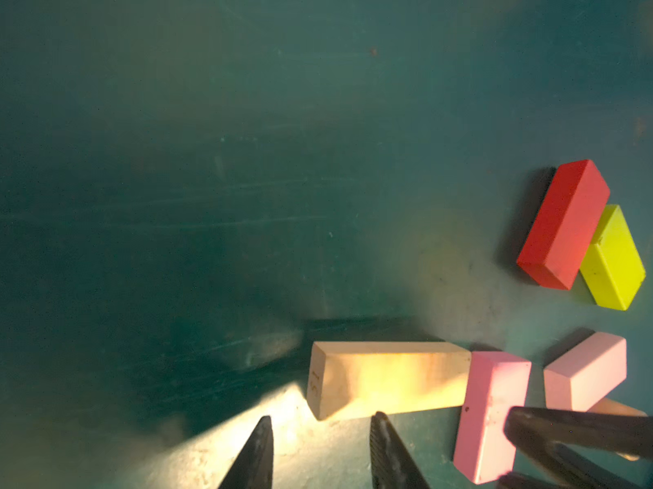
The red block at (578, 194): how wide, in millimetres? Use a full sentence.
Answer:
The width of the red block at (578, 194) is 31 millimetres.
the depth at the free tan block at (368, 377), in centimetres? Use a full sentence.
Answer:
In this image, the depth of the free tan block at (368, 377) is roughly 10.6 centimetres.
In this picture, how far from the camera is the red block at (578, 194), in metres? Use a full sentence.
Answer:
The red block at (578, 194) appears at a camera distance of 0.145 metres.
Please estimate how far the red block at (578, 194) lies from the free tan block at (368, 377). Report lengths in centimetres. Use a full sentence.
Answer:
The actual distance between the red block at (578, 194) and the free tan block at (368, 377) is close to 14.5 centimetres.
